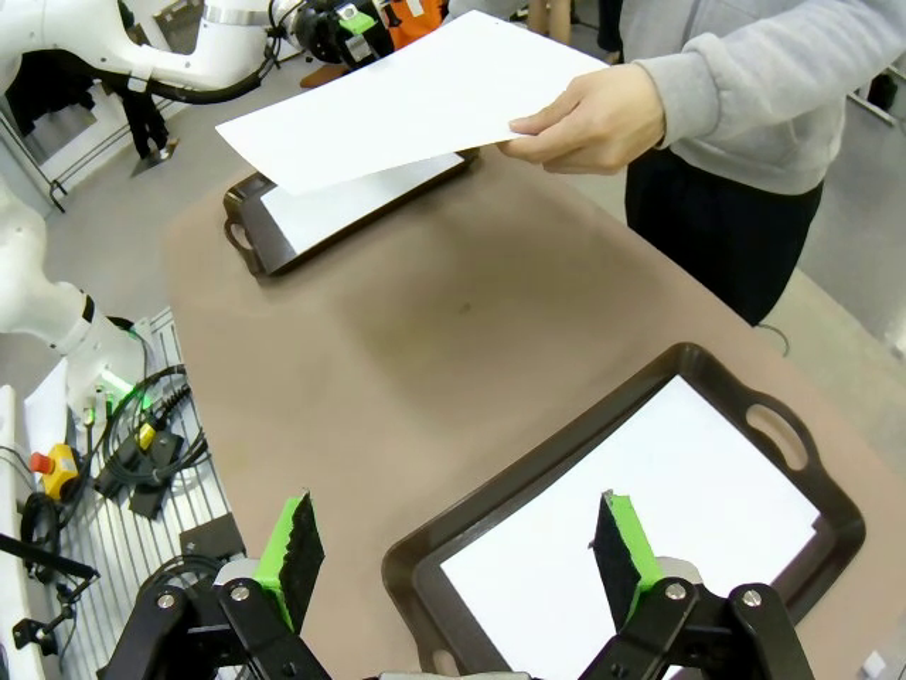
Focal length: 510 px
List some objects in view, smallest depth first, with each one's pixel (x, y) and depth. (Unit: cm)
- dark brown tray: [438, 619], 41.7 cm
- dark brown tray: [249, 227], 78.6 cm

